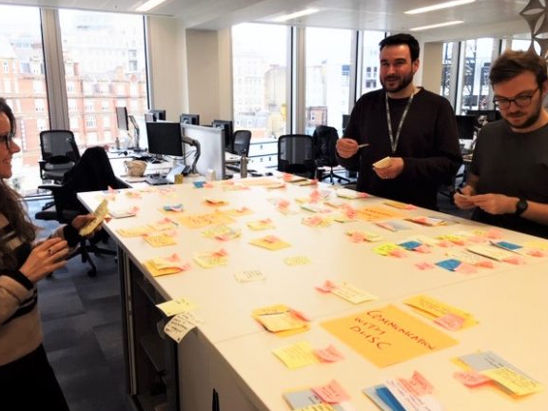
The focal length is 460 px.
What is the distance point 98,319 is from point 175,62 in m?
5.74

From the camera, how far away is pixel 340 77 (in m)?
9.76

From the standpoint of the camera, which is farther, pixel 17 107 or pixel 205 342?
pixel 17 107

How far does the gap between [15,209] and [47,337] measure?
1.81m

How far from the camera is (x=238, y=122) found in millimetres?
8780

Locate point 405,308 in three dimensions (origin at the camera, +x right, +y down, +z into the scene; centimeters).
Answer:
(34, 27, 118)

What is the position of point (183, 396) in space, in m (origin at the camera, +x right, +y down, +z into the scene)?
(-0.33, 0.70, 1.67)

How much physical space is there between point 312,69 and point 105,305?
7153 millimetres

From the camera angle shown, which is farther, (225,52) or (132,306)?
(225,52)

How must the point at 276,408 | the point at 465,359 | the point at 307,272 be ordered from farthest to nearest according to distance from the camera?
the point at 307,272, the point at 465,359, the point at 276,408

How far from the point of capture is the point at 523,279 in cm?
136

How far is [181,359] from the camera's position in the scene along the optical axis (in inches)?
65.1

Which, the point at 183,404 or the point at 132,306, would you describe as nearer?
the point at 183,404

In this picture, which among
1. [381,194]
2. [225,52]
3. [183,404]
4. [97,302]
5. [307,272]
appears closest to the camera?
[307,272]

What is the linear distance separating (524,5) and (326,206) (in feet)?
21.4

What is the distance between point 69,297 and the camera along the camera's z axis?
3543 millimetres

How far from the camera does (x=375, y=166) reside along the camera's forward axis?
2167mm

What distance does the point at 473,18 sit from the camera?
26.1ft

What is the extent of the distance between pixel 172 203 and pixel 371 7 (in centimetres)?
587

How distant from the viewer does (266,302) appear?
1220 mm

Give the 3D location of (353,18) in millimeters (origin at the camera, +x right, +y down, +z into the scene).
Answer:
(1365, -3214, 7881)

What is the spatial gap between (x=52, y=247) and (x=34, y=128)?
642 centimetres

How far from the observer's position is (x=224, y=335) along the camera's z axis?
1045 millimetres
